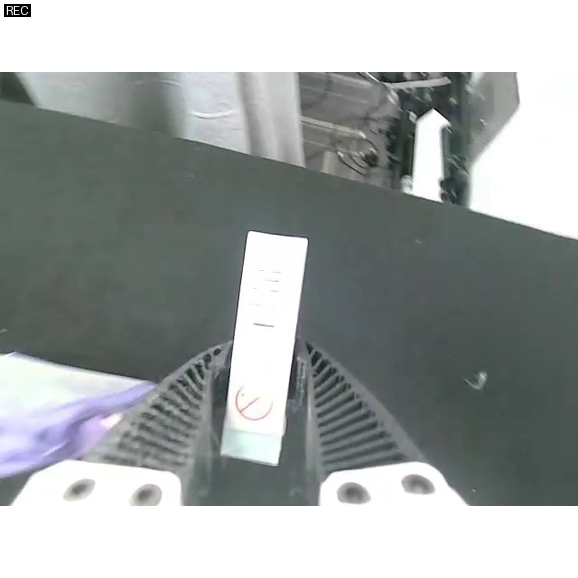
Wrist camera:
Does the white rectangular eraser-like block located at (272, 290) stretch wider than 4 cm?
No

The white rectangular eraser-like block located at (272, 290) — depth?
Looking through the camera, the white rectangular eraser-like block located at (272, 290) is about 12.1 cm away.

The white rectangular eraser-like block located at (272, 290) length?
At its longest, the white rectangular eraser-like block located at (272, 290) measures roughly 6.6 cm.

